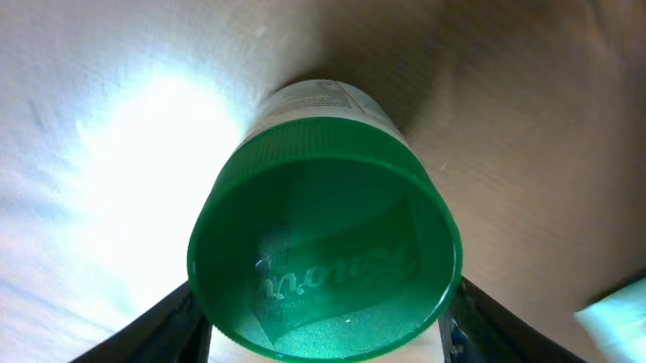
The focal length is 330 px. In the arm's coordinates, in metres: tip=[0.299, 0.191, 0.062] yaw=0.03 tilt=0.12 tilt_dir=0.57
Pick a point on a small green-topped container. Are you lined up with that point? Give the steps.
Small green-topped container: pixel (326, 248)
Going straight down, the gripper lands at: (319, 300)
Gap right in the image ~ 0.001 m
Gap up in the image ~ 0.023 m
Image right, in the arm's axes = (cos(yaw), sin(yaw)) = (cos(0.03), sin(0.03)) = (1.000, 0.030)
Image up, in the arm's axes = (-sin(yaw), cos(yaw)) = (-0.030, 1.000)
Move = gap right * image right + gap up * image up = 0.001 * (1.000, 0.030) + 0.023 * (-0.030, 1.000) = (0.000, 0.023) m
Goal = tip + move = (0.299, 0.191) + (0.000, 0.023) = (0.299, 0.214) m
Length of the move = sqrt(0.000**2 + 0.023**2) = 0.023 m
Lined up (within 0.02 m)? 0.023 >= 0.02, so no
